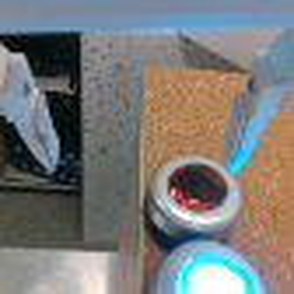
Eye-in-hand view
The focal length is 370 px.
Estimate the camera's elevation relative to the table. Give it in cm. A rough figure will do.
24
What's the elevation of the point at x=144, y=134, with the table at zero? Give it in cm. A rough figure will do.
0
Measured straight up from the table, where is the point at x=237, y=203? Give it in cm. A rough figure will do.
4
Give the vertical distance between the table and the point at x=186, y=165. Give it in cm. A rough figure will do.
4
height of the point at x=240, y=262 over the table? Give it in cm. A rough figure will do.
4
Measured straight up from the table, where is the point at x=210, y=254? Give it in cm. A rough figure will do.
4
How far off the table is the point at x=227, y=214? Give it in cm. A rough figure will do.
4
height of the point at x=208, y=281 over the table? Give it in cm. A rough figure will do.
4
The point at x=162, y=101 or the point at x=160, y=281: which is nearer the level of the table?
point at x=162, y=101
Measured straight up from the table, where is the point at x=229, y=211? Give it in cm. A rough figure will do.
4
